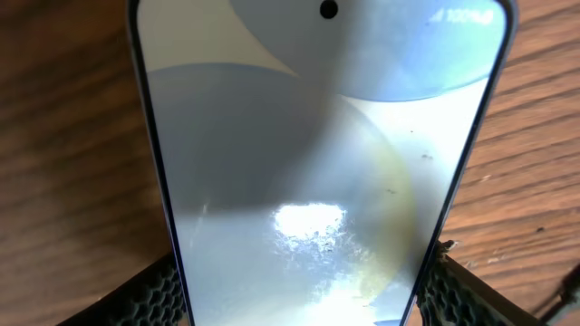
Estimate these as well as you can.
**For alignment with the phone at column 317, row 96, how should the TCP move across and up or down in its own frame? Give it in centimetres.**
right by 0.7; up by 5.7

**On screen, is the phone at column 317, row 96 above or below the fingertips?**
above

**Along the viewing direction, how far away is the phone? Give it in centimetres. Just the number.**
6.4

